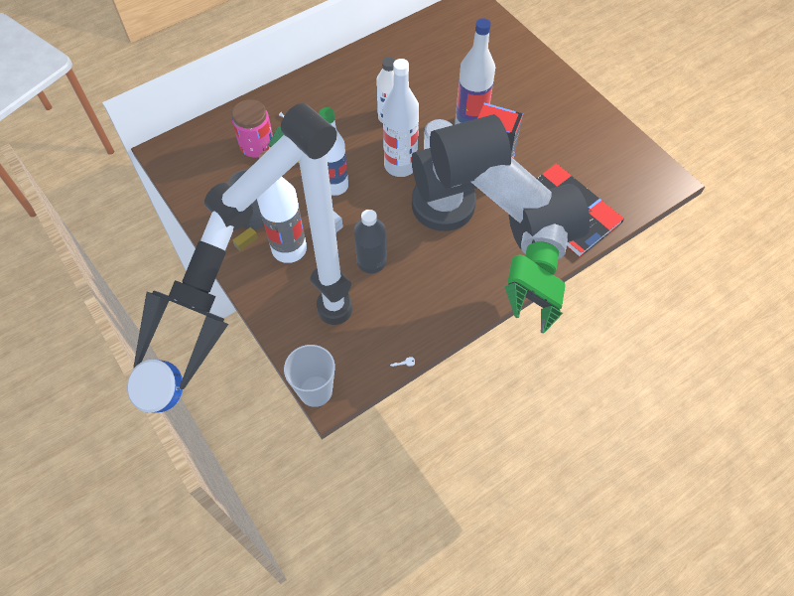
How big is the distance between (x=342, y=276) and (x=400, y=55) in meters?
0.758

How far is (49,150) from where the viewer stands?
2.861m

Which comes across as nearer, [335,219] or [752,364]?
[335,219]

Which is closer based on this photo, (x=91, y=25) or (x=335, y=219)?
(x=335, y=219)

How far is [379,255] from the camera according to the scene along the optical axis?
4.869ft

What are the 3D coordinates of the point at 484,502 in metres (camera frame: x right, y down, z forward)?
(0.266, 0.617, 2.192)

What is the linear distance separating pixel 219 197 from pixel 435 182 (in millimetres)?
467

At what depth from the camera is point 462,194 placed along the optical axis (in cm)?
155.1

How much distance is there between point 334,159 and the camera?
5.013 feet

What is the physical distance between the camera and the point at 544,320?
131.2 cm

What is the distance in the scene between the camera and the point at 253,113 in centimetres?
160.3

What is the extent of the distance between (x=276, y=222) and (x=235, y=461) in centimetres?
109.8

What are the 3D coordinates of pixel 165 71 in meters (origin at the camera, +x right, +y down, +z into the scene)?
(-0.983, -0.962, 3.071)

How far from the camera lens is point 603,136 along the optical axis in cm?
171.7

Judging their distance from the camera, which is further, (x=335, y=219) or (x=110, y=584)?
(x=110, y=584)

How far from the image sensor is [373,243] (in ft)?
4.713

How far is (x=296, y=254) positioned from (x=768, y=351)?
5.710ft
